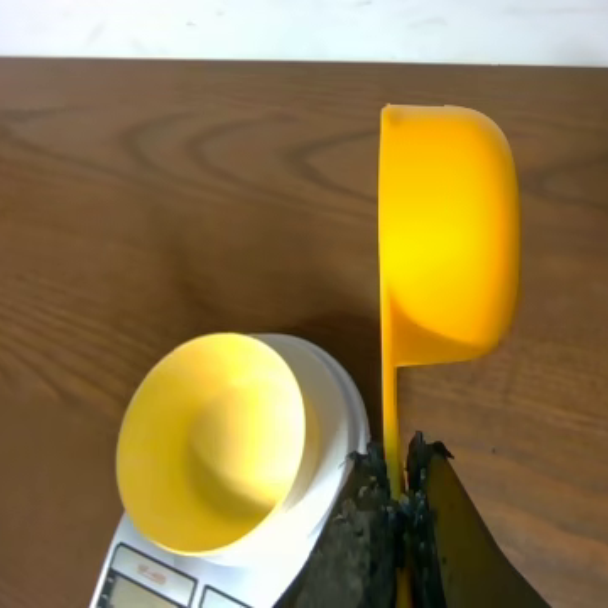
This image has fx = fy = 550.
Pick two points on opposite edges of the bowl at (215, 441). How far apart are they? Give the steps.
Real span ~ 11.9 cm
Opposite edges: (160, 546), (263, 341)
Span in pixels = sqrt((263 - 160)**2 + (546 - 341)**2) = 229 px
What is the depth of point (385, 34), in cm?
44.9
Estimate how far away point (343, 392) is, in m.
0.343
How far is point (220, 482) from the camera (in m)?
0.336
